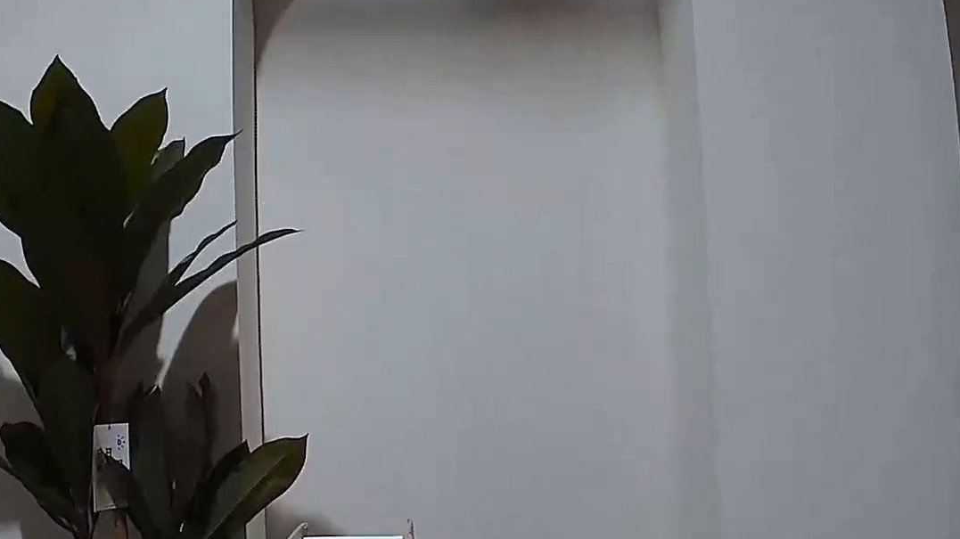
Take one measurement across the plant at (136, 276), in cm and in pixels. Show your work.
True span: about 61.7 cm
Opposite edges: (6, 472), (229, 136)
Span in pixels = sqrt((229 - 6)^2 + (472 - 136)^2) = 403 px
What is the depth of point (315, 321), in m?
1.628
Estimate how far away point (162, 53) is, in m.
1.420
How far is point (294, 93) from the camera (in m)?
1.628
